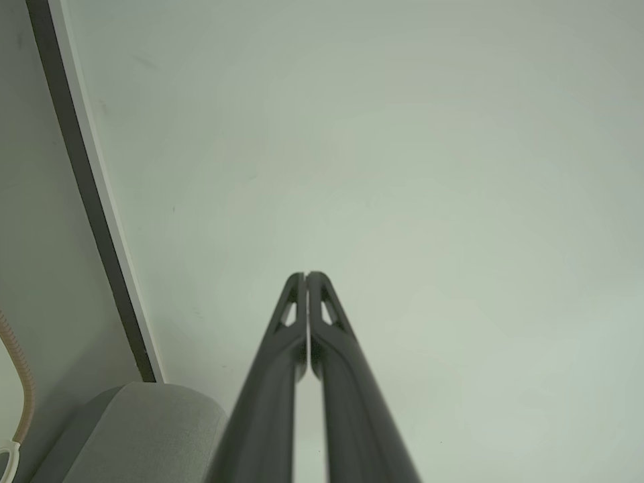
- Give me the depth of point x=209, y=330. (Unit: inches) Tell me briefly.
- Somewhere near 33.2 inches.
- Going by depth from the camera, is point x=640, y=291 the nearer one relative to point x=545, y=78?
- no
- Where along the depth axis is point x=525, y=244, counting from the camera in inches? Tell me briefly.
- Maybe 29.1 inches.
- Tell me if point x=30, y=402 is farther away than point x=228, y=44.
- no
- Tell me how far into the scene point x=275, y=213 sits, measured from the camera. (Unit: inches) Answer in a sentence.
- Point x=275, y=213 sits about 27.5 inches away.
